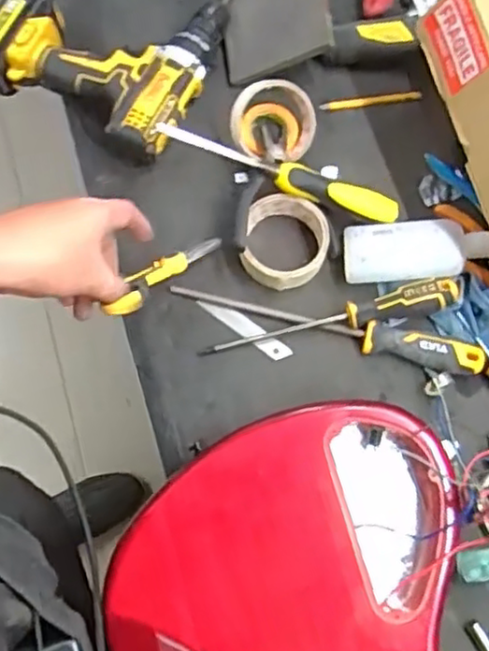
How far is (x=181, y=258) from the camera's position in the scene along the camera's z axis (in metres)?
0.646

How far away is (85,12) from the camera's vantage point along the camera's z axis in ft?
2.587

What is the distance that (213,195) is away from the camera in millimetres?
711

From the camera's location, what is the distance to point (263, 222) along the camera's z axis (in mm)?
702

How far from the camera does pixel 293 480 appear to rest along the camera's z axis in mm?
569

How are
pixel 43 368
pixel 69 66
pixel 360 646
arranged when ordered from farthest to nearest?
pixel 43 368
pixel 69 66
pixel 360 646

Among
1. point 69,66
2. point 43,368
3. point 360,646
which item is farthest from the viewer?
point 43,368

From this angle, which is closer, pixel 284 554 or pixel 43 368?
pixel 284 554

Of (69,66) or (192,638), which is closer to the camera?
(192,638)

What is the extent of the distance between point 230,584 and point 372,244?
341 mm

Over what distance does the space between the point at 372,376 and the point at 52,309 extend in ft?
2.780

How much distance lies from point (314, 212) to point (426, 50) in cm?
18.3

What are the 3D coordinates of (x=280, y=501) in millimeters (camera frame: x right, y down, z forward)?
(30, 146, 564)

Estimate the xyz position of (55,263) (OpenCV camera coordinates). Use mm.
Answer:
(-142, -47, 516)

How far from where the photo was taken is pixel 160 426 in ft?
2.150

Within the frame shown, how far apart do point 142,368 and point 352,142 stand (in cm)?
35.3

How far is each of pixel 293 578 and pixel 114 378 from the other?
0.923m

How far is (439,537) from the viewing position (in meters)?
0.569

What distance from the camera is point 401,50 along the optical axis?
71.3 centimetres

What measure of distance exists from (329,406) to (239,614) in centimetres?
18.6

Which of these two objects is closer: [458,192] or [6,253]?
[6,253]

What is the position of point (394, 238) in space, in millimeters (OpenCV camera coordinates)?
(149, -87, 666)

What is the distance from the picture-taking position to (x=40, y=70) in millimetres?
700
